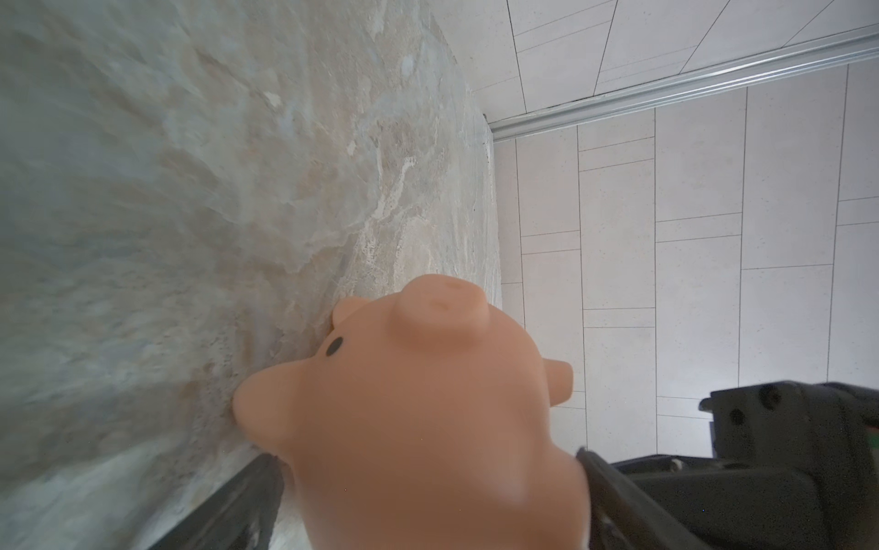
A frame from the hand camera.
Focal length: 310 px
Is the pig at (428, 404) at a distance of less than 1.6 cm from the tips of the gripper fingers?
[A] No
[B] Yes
[A]
